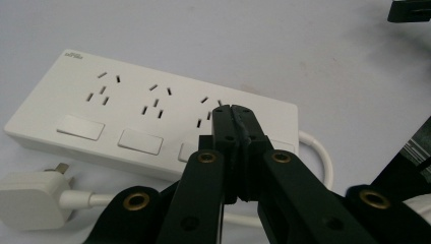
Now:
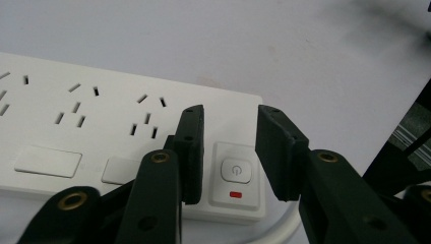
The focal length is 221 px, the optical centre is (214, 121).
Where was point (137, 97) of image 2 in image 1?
[200, 98]
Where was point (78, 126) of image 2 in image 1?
[158, 117]
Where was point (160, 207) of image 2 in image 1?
on the gripper
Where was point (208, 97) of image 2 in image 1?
[255, 102]
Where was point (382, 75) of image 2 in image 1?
[399, 94]
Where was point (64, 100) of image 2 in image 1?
[147, 96]
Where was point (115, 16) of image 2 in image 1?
[173, 28]
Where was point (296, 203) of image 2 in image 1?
hidden
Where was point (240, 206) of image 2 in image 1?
hidden
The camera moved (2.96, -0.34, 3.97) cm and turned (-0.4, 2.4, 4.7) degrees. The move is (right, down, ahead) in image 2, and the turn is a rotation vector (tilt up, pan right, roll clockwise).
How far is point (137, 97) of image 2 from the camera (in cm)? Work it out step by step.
In image 1: (200, 98)
Lens distortion: small
With the camera's turn undone = (200, 98) rotated by (0.4, -2.4, -4.7) degrees = (189, 98)
Shift in x = 189 - 137 = 52 px
Pixels from centre = 189 - 214 = -25 px
Depth = (focal length · move right - pixels from centre · move ahead) / shift = (221 · 2.96 - (-25) · 3.97) / 52 = (654.16 - (-99.25)) / 52 = 753.41 / 52 = 14.5 cm
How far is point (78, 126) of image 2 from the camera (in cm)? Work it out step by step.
In image 1: (158, 117)
Lens distortion: small
With the camera's turn undone = (158, 117) rotated by (0.4, -2.4, -4.7) degrees = (148, 120)
Shift in x = 148 - 78 = 70 px
Pixels from centre = 148 - 214 = -66 px
Depth = (focal length · move right - pixels from centre · move ahead) / shift = (221 · 2.96 - (-66) · 3.97) / 70 = (654.16 - (-262.02)) / 70 = 916.18 / 70 = 13.1 cm
